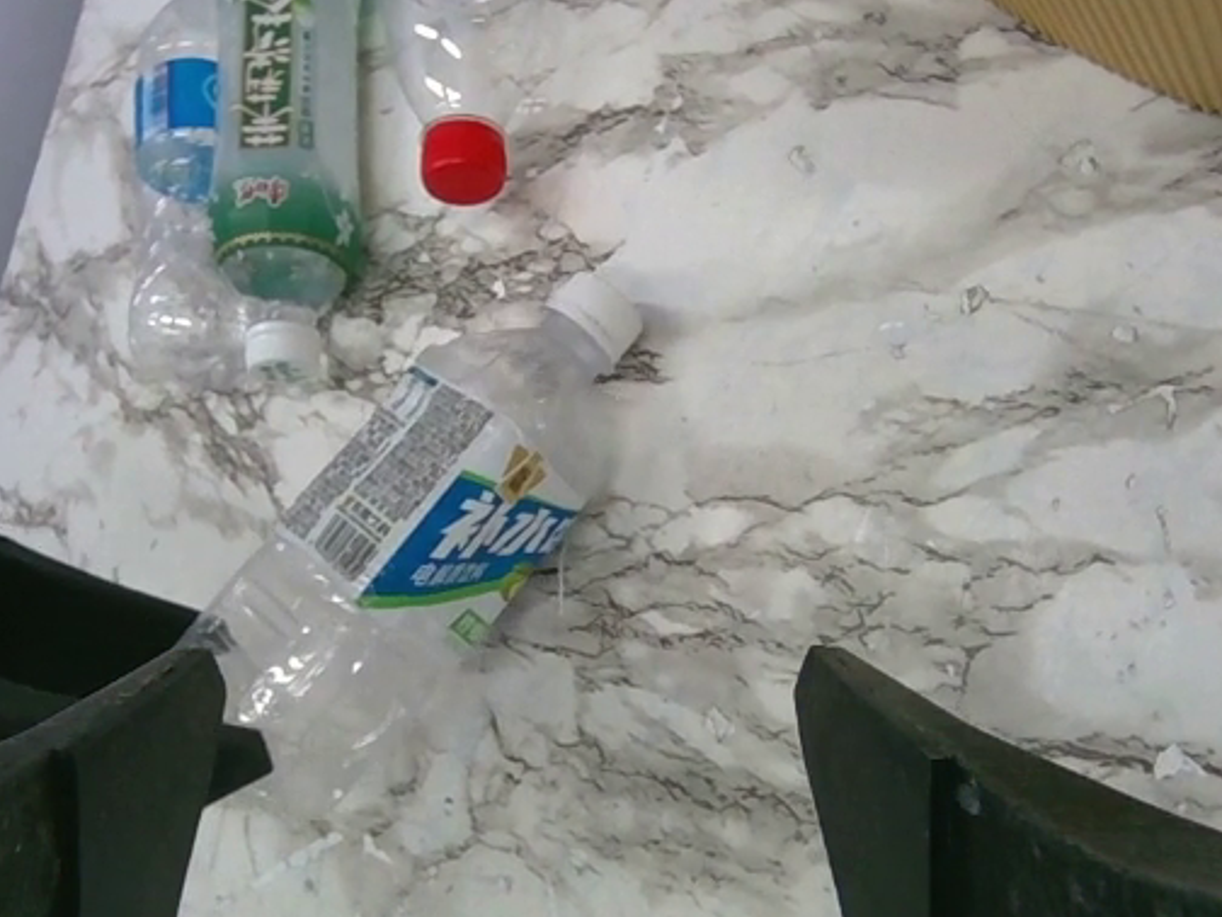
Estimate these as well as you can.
Input: With the gripper camera view in mind, would the red cap located at 461,141 be wider than 7 cm?
Output: No
Input: what's the camera-frame offset from the white cap located at 590,299 to the blue label located at 481,539 (left/right, up/down, forward/back)? Use centimetres.
Output: 3.5 cm to the left, 8.0 cm down, 2.6 cm back
Input: In screen terms, is the blue label up or down from the red cap located at 461,141?
Output: Down
